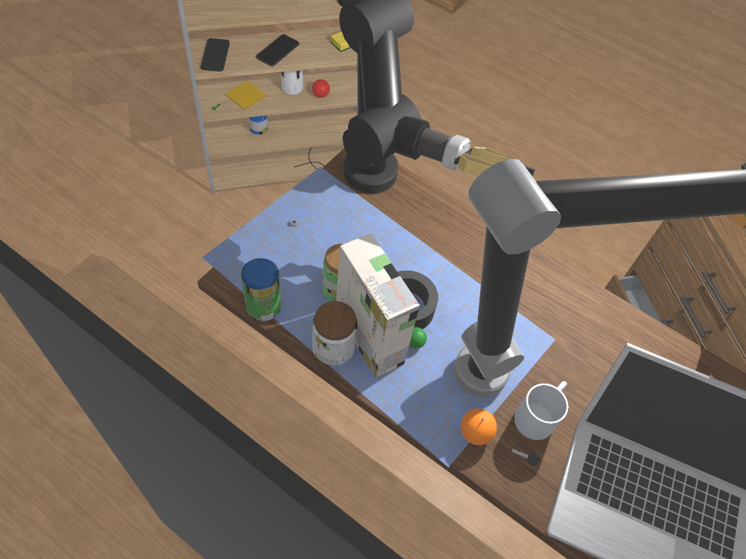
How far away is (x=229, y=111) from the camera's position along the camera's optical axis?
235.1 centimetres

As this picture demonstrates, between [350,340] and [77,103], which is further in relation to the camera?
[77,103]

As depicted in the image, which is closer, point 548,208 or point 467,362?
point 548,208

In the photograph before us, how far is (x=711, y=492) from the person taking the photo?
118.3 centimetres

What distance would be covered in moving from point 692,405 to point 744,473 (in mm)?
162

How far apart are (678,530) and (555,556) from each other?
37.35 inches

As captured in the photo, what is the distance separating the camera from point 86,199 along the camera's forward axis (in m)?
2.569

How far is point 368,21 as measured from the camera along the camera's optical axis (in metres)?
1.160

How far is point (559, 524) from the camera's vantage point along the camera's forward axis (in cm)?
113.5

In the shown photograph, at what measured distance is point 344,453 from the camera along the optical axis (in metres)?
2.124

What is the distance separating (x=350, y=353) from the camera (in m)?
1.259

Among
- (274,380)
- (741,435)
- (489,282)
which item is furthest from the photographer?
(274,380)

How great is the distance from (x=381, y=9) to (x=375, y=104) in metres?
0.158

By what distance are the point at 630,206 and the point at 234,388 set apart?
5.340 ft

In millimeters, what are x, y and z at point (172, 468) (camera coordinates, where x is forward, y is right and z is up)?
(1058, -306, -289)

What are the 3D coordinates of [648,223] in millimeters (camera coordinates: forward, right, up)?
(2724, 1083, 222)

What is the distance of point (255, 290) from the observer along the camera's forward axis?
3.980ft

